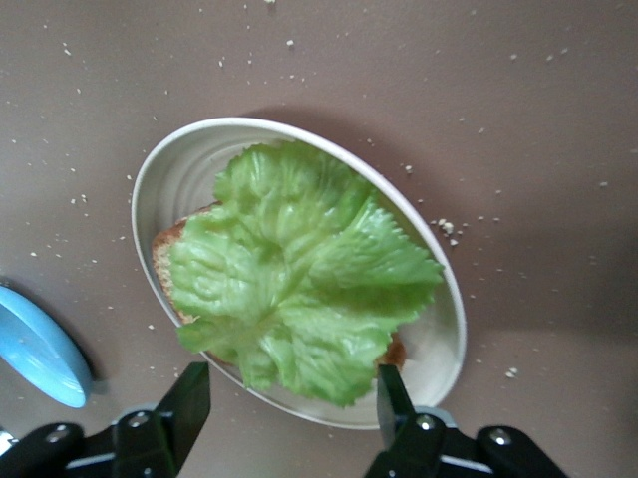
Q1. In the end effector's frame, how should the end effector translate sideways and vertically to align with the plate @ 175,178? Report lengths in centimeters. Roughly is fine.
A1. 7 left, then 9 up

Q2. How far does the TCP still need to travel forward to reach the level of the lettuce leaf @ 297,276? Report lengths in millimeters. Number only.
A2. 14

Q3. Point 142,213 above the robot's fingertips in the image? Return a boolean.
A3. true

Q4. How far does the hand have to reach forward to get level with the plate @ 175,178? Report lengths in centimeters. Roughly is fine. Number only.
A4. 6

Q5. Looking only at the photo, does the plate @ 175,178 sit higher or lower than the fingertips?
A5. higher

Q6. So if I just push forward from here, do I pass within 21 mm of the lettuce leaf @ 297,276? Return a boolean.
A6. false

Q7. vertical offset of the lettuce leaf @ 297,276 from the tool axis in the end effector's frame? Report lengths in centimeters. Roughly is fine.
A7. 4 up

